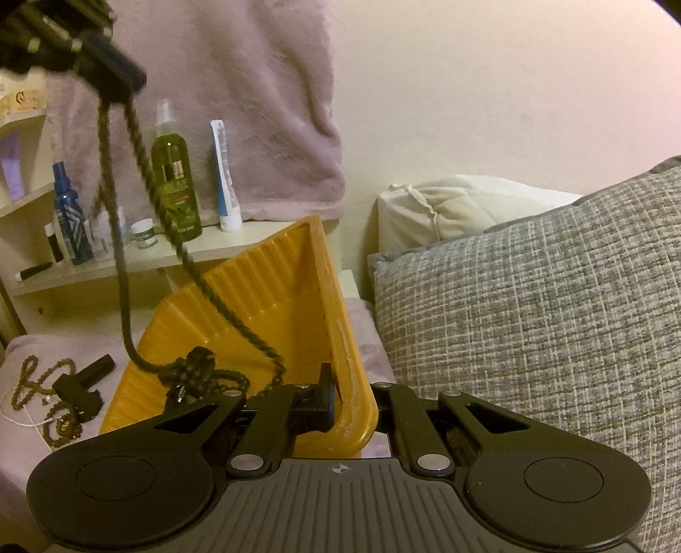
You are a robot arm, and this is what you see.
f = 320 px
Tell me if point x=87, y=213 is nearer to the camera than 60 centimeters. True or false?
True.
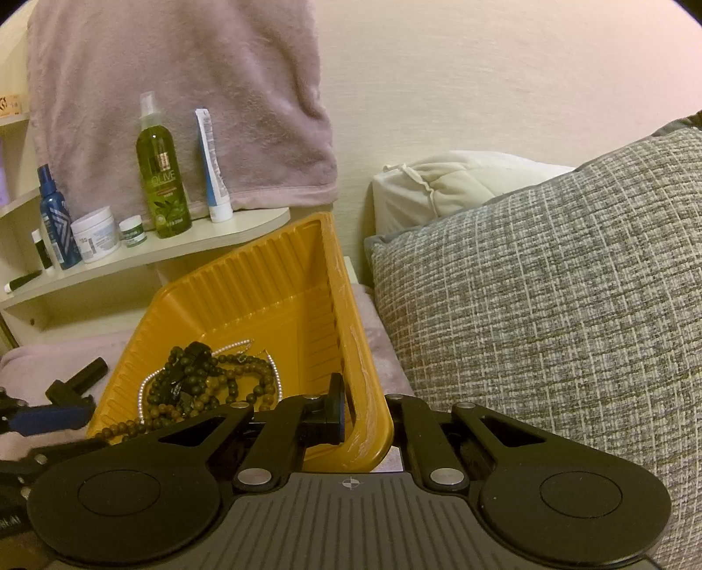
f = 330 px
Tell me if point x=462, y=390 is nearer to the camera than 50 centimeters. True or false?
True.
